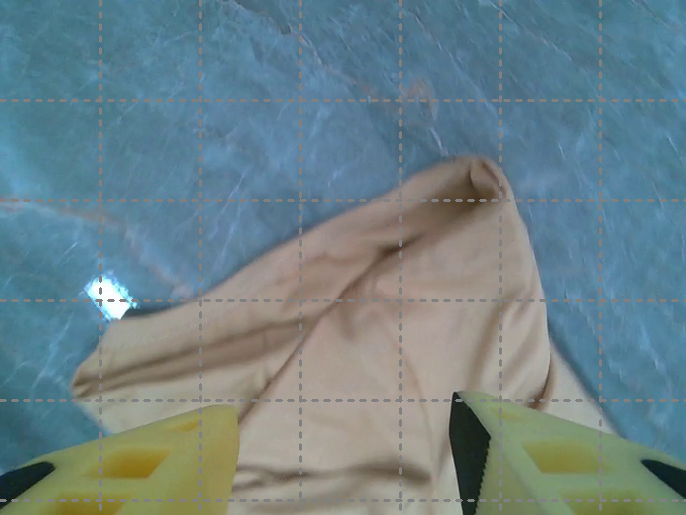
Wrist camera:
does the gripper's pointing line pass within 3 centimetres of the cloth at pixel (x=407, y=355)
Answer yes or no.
No.
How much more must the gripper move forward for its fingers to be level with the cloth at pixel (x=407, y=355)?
About 9.5 centimetres, forward only.
